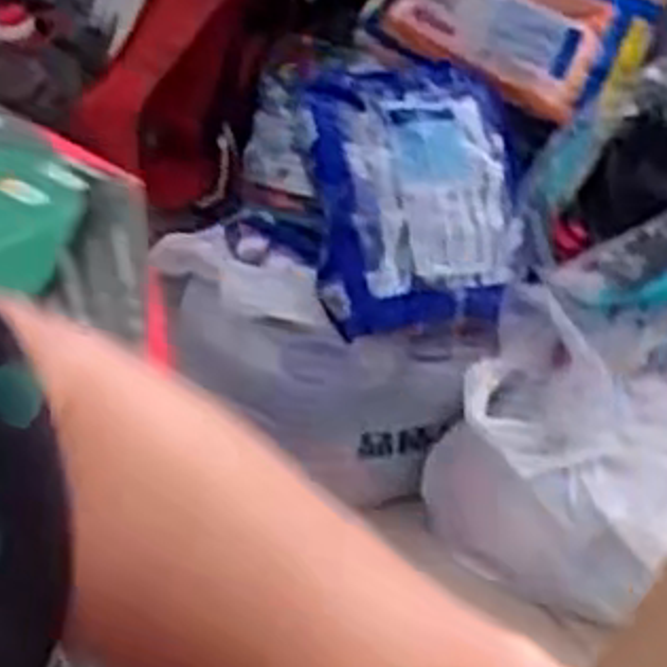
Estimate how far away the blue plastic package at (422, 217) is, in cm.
119.4
